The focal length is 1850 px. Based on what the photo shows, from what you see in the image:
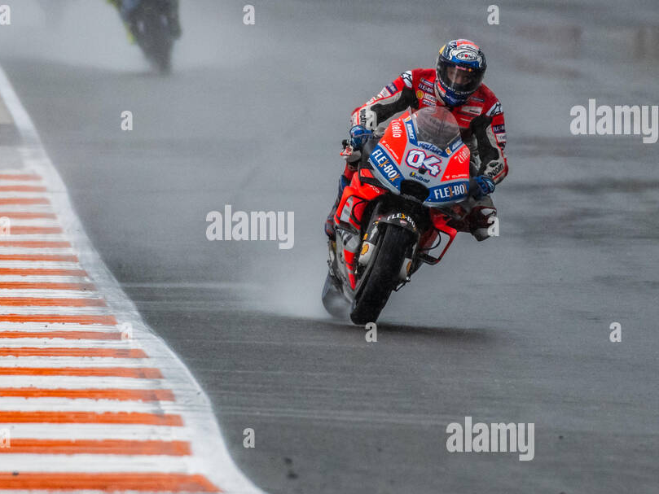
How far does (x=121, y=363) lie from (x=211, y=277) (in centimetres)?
264

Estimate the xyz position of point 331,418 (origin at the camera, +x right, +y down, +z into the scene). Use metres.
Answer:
(0.01, 0.90, 9.70)

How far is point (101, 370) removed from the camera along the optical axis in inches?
420

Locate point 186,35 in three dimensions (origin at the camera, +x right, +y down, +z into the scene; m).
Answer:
(-2.20, -3.25, 28.40)

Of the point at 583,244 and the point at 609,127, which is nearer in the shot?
the point at 583,244

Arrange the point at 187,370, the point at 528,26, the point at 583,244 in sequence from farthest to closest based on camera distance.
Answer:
the point at 528,26 > the point at 583,244 > the point at 187,370

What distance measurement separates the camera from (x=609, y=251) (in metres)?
14.6

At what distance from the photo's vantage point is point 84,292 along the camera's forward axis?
12.7 metres

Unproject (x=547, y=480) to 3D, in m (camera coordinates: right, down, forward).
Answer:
(1.03, 1.11, 8.80)

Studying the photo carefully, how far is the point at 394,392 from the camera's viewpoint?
1028cm

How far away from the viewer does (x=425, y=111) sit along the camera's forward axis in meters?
11.6

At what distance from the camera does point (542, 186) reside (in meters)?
17.4

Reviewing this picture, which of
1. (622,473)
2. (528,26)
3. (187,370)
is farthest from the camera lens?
(528,26)

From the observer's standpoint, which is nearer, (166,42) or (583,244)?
(583,244)

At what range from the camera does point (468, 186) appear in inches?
452

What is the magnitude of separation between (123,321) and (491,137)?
2637 mm

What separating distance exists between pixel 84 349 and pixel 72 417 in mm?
1507

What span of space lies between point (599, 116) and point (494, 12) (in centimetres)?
993

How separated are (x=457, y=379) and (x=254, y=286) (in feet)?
9.48

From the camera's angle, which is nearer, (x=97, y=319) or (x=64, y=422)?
(x=64, y=422)

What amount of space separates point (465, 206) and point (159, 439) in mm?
3190

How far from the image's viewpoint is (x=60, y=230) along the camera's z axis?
14.9m

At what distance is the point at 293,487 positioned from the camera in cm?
854
